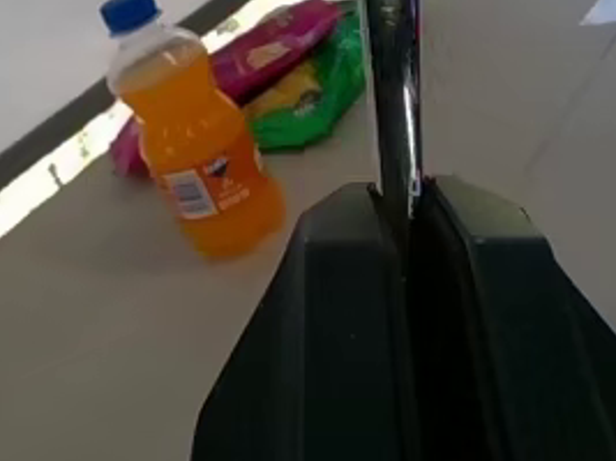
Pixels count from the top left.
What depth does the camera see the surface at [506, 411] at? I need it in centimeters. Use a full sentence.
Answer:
The surface at [506, 411] lies at roughly 6.4 centimeters from the camera.
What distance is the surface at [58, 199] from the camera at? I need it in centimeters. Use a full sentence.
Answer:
Measured from the camera, the surface at [58, 199] is 71.4 centimeters away.
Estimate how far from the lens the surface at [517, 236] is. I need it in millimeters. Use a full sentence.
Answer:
The camera sees the surface at [517, 236] at a depth of 78 millimeters.
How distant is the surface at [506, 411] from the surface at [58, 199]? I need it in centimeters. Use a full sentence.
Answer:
As the crow flies, the surface at [58, 199] to the surface at [506, 411] is 68.4 centimeters.
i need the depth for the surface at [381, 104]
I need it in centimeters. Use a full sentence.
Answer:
The estimated depth of the surface at [381, 104] from the camera is 9.7 centimeters.
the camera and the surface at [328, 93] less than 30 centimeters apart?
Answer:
no
